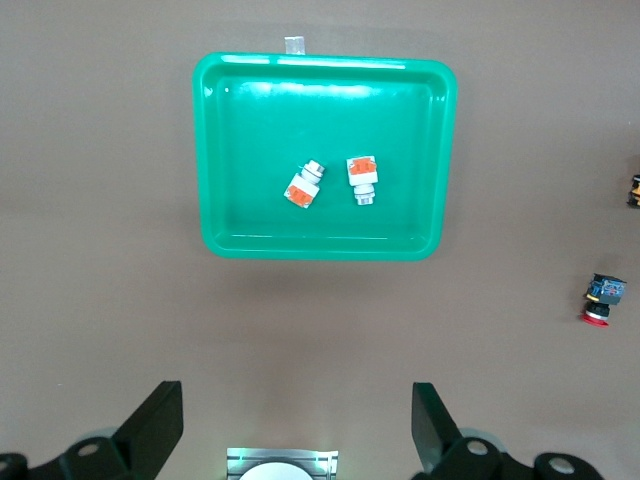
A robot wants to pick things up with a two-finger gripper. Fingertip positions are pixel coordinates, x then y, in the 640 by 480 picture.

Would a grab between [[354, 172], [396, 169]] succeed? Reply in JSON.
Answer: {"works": false, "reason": "finger_hits_object"}

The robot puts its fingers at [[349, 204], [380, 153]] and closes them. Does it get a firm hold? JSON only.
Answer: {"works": true}

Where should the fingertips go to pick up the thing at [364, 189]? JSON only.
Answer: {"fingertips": [[341, 183], [382, 176]]}

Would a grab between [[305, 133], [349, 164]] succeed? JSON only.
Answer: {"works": false, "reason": "misses"}

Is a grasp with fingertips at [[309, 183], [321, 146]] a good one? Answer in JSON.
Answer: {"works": false, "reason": "finger_hits_object"}

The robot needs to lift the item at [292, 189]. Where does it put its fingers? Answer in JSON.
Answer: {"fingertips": [[288, 170], [324, 192]]}

